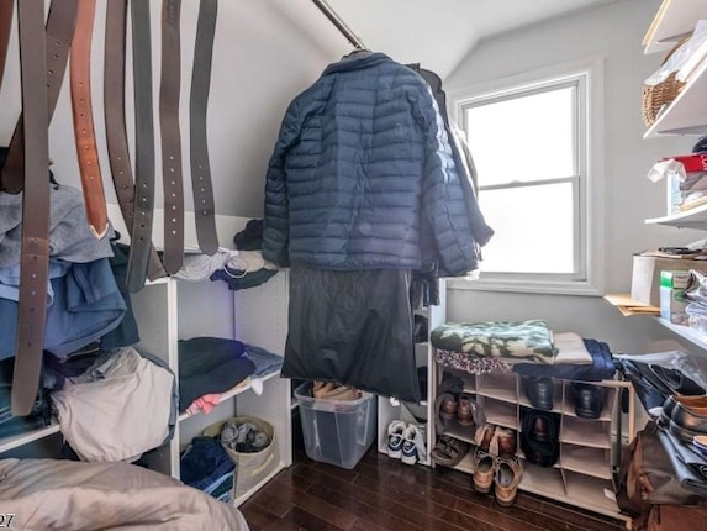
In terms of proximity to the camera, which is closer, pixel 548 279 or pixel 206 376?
pixel 206 376

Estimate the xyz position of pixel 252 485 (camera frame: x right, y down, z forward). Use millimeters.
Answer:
(-467, 1009, 1602)

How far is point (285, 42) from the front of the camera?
1.30 m

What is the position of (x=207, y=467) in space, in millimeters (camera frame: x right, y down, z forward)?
(-615, 848, 1464)

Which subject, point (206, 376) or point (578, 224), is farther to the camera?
point (578, 224)

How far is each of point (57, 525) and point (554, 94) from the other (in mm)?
2674

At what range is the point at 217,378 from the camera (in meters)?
1.37

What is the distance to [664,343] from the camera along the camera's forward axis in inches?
68.9

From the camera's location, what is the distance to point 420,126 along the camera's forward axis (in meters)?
1.11

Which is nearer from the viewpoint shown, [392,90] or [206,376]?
[392,90]

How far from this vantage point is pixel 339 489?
1641mm

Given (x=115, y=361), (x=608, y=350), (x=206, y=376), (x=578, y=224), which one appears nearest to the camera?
(x=115, y=361)

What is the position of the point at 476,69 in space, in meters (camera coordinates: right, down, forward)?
(0.73, -1.17, 2.13)

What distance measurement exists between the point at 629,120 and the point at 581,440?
1547mm

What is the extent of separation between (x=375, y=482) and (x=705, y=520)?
1.16 metres

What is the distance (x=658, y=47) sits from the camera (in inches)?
49.6

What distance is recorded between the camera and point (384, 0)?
4.50ft

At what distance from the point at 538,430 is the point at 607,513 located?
0.37 meters

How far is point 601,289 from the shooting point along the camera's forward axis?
6.14 feet

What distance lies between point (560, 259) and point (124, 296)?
212 cm

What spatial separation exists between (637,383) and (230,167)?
6.02ft

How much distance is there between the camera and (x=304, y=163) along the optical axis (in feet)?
3.99

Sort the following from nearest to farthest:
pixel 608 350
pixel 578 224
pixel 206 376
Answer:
pixel 206 376 → pixel 608 350 → pixel 578 224
